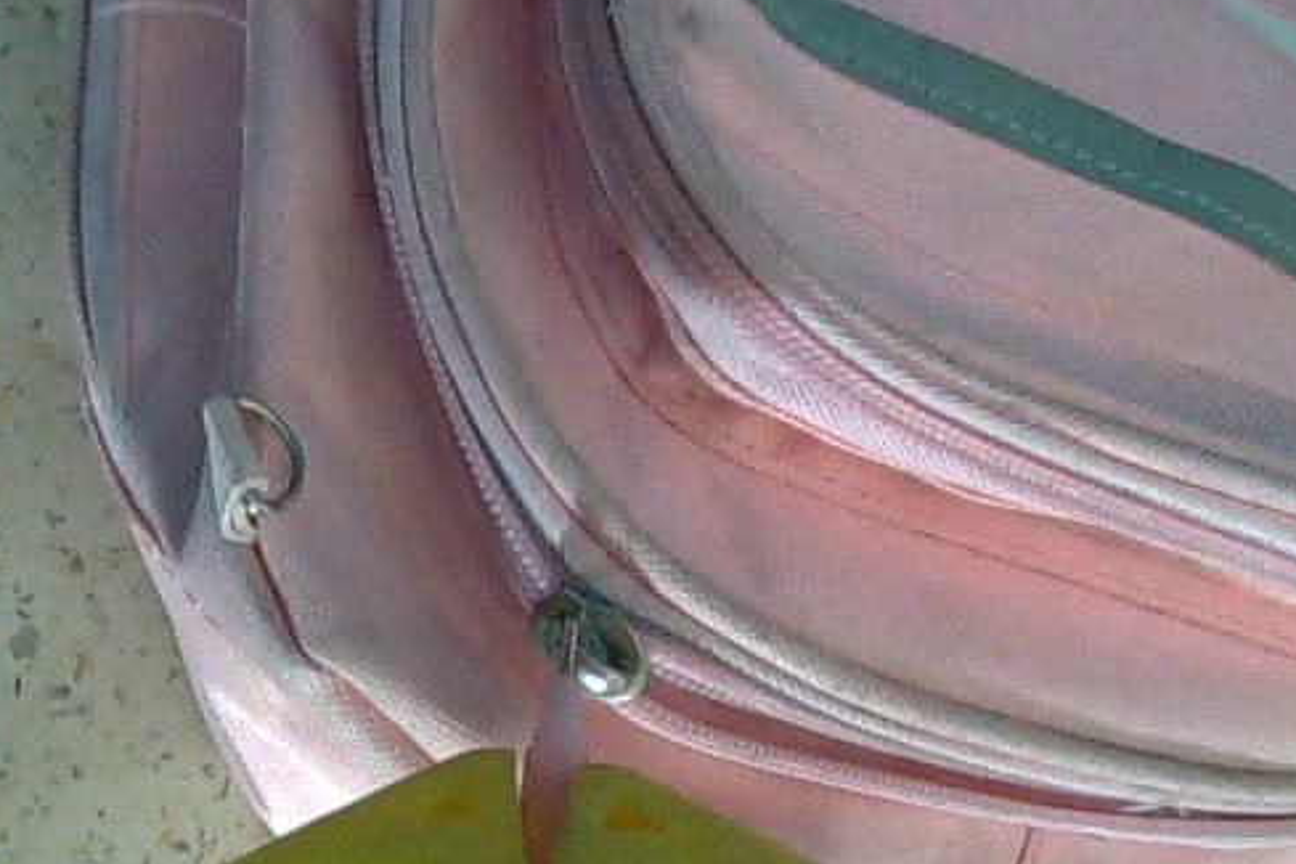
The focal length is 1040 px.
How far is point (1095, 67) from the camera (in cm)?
18.9
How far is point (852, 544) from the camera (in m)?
0.137
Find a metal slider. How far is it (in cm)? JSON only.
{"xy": [594, 648], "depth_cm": 11.5}
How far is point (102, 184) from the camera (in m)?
0.139
